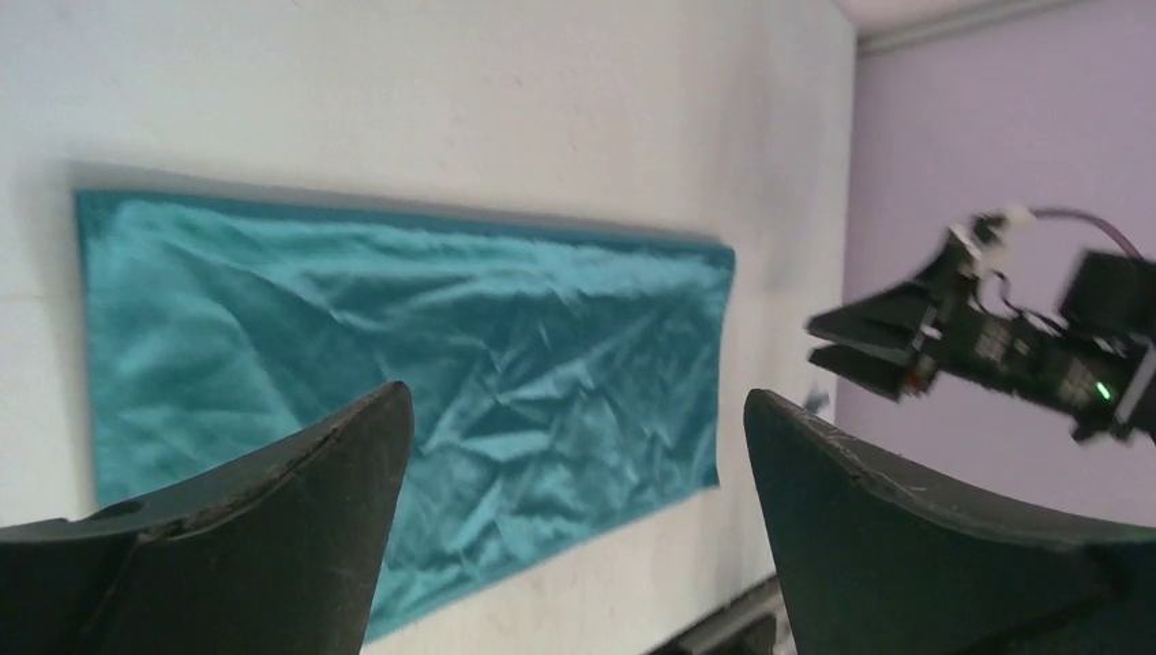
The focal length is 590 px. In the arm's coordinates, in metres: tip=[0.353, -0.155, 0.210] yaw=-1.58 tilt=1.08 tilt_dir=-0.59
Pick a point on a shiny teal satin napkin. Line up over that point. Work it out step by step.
Shiny teal satin napkin: pixel (270, 306)
Going straight down, the gripper lands at: (288, 352)
Offset right in the image ≈ -0.007 m
Offset up in the image ≈ 0.023 m
Image right, in the arm's axes = (cos(yaw), sin(yaw)) = (cos(-1.58), sin(-1.58)) = (-0.009, -1.000)
Image up, in the arm's axes = (-sin(yaw), cos(yaw)) = (1.000, -0.009)
Move = offset right × image right + offset up × image up = -0.007 × (-0.009, -1.000) + 0.023 × (1.000, -0.009) = (0.023, 0.007) m
Goal = tip + move = (0.353, -0.155) + (0.023, 0.007) = (0.376, -0.148) m
Length of the move = √(0.023² + 0.007²) = 0.024 m
Lined up to begin with (within 0.02 m)? 0.024 ≥ 0.02, so no
